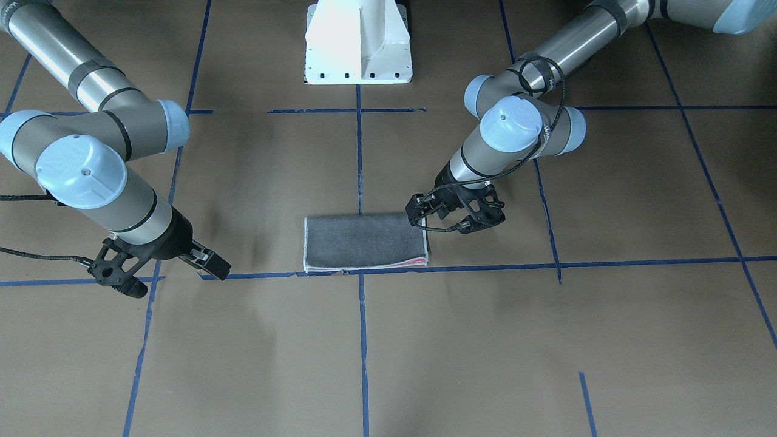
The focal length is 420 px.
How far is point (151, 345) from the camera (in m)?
0.76
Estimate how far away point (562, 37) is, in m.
0.74
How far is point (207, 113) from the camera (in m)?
0.97
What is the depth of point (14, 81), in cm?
97.8
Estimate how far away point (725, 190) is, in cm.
95.4
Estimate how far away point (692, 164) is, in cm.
97.2
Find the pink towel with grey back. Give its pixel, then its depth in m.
(332, 243), 0.846 m
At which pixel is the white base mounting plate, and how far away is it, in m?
(347, 41), 0.999 m
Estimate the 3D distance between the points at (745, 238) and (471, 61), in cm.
73.2
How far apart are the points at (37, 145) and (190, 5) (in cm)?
80.5
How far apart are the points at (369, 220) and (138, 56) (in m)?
0.72
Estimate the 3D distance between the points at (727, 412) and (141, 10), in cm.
158.0
